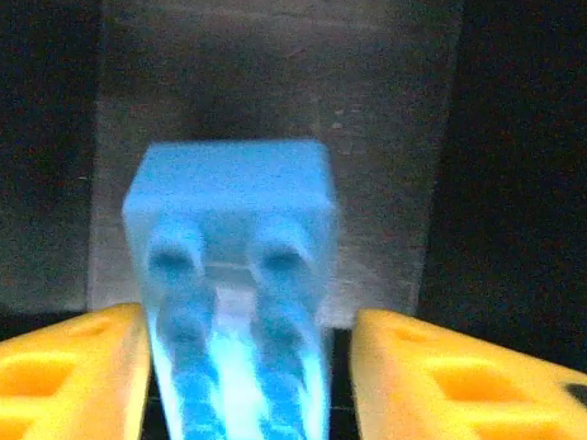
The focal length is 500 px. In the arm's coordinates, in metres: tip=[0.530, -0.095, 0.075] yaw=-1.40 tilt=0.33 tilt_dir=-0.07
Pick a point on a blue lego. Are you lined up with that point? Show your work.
Blue lego: pixel (231, 208)
Going straight down, the gripper lands at: (251, 330)
Gap right in the picture ≈ -0.003 m
Gap up in the picture ≈ 0.027 m
Picture right, in the arm's axes = (cos(yaw), sin(yaw)) = (cos(-1.40), sin(-1.40)) = (0.170, -0.985)
Picture up, in the arm's axes = (-sin(yaw), cos(yaw)) = (0.985, 0.170)
Move = gap right × picture right + gap up × picture up = -0.003 × (0.170, -0.985) + 0.027 × (0.985, 0.170) = (0.026, 0.008) m
Goal = tip + move = (0.530, -0.095) + (0.026, 0.008) = (0.556, -0.087) m
Length of the move = √(0.026² + 0.008²) = 0.027 m
Lined up (within 0.02 m)? 0.027 ≥ 0.02, so no
